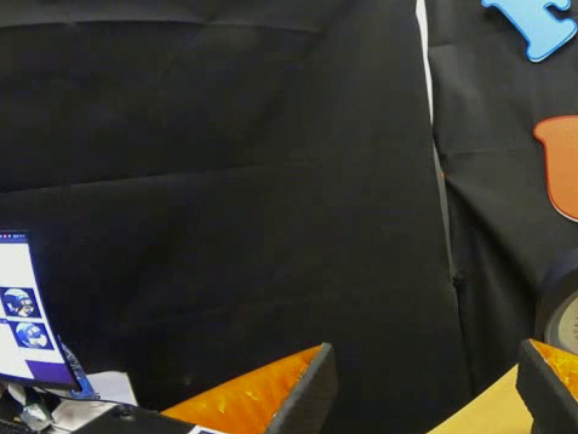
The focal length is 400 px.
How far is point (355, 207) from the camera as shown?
0.918 metres

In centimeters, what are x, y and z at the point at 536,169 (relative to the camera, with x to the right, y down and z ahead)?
(59.6, -12.8, 79.5)

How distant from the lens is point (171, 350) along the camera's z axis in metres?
0.757

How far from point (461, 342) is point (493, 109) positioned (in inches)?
31.52

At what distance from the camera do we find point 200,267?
782 mm

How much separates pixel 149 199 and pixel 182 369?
1.296ft

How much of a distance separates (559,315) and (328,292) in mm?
609

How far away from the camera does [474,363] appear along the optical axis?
1.030 m

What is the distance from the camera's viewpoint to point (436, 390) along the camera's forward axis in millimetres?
1014

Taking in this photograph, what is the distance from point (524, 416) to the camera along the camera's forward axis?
0.458 m

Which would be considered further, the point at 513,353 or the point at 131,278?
the point at 513,353

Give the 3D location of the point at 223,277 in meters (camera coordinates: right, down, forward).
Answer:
(-0.143, 0.140, 0.800)

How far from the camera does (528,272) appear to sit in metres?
0.830

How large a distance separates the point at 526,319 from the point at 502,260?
20.8 centimetres

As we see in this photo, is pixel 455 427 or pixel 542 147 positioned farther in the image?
pixel 542 147

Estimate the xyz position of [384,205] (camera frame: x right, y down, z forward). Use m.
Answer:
(0.239, -0.032, 0.949)

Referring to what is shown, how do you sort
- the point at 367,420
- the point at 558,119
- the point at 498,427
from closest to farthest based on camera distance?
the point at 498,427
the point at 558,119
the point at 367,420

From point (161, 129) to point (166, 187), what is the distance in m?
0.127

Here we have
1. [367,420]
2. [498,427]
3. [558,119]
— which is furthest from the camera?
[367,420]

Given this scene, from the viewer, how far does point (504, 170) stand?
0.865 metres

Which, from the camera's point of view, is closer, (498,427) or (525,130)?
(498,427)

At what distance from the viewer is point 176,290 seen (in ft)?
2.505

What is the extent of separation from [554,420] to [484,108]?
1.001 m
